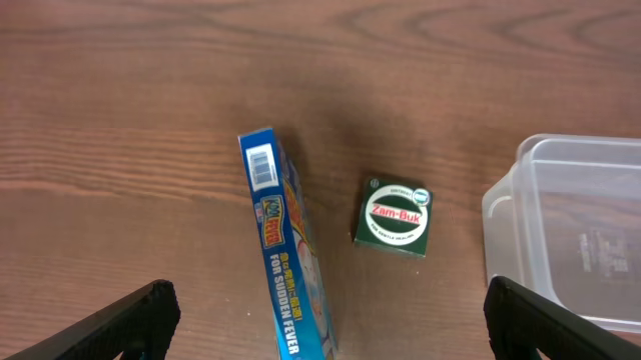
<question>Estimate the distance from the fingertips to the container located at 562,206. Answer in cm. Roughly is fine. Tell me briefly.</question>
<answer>I estimate 32 centimeters.</answer>
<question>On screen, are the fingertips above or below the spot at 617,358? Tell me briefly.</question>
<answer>The fingertips appear above the spot at 617,358 in the picture.</answer>
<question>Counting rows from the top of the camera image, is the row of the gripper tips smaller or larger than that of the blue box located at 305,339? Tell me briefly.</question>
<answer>The row number is smaller for the gripper tips.</answer>
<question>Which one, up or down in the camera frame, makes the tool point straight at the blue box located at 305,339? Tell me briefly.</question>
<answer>Should be down.</answer>
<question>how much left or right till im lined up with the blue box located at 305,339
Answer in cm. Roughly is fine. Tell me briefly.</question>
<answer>1 centimeter to the left, roughly.</answer>
